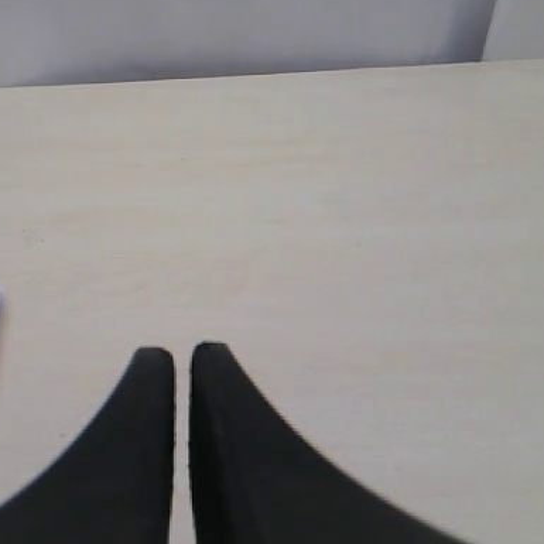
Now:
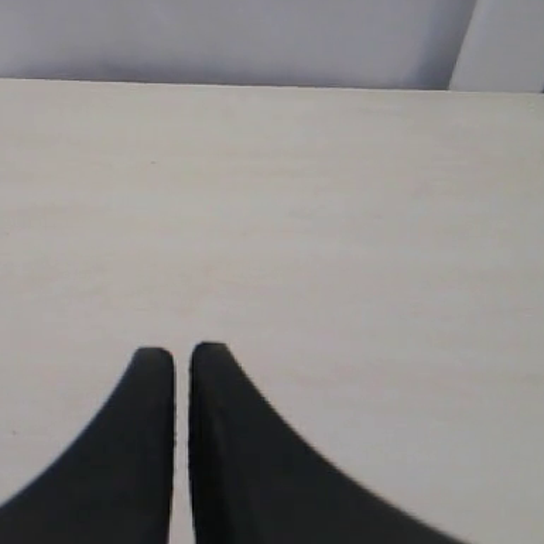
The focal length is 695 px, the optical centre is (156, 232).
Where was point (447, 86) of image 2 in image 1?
[480, 58]
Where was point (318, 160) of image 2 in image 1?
[351, 143]
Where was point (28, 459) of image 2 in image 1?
hidden
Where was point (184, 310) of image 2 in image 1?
[223, 303]
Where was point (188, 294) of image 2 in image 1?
[227, 288]
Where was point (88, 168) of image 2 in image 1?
[118, 169]
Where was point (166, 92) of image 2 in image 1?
[191, 87]
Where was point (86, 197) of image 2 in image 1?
[119, 197]
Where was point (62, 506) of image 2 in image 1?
on the gripper
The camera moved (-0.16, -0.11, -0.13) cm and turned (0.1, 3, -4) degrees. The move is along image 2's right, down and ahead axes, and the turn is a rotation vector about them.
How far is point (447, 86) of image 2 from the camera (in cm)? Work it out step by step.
Match in image 1: (480, 58)
Lens distortion: small
Without the rotation = (480, 58) rotated by (-0.1, -3, 4) degrees = (448, 84)
Parallax in y = 84 - 86 = -2 px, too small to triangulate
Estimated depth: about 70.5 cm
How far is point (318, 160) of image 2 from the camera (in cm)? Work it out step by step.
Match in image 1: (351, 143)
Lens distortion: small
Without the rotation = (351, 143) rotated by (-0.1, -3, 4) degrees = (318, 158)
Parallax in y = 158 - 160 = -2 px, too small to triangulate
Estimated depth: about 56.5 cm
